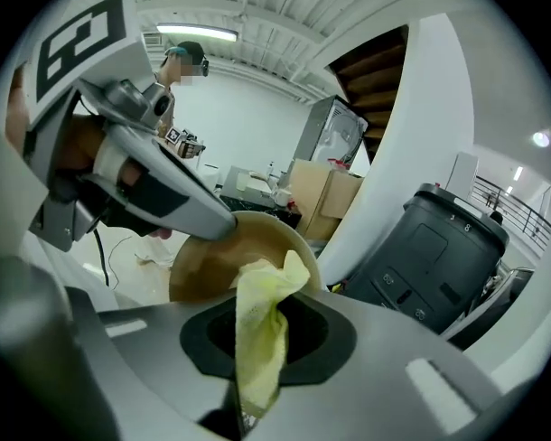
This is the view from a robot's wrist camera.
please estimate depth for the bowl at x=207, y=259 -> 0.114 m
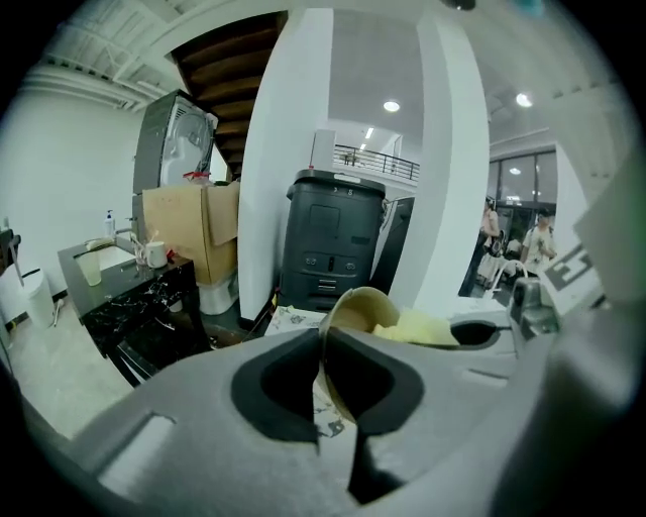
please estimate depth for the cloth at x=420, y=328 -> 0.116 m
